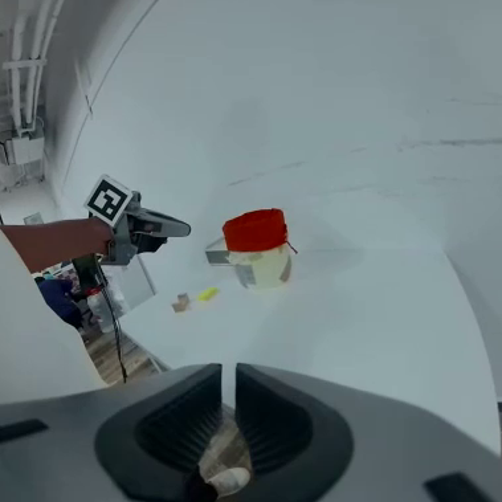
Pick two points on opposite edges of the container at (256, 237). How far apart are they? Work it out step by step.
True size ≈ 16.3 cm
Edge pixels: (229, 256), (287, 244)
Size in the image = √((287 - 229)² + (256 - 244)²) = 59 px
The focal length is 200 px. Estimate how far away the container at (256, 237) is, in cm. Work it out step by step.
Depth = focal length · true size / size in the image = 200 · 16.3 / 59 = 55.3 cm
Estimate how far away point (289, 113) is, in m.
0.530
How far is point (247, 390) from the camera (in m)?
0.092
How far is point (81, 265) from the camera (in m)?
2.079
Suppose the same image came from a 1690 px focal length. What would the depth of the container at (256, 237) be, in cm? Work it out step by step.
Depth = focal length · true size / size in the image = 1690 · 16.3 / 59 = 466.9 cm
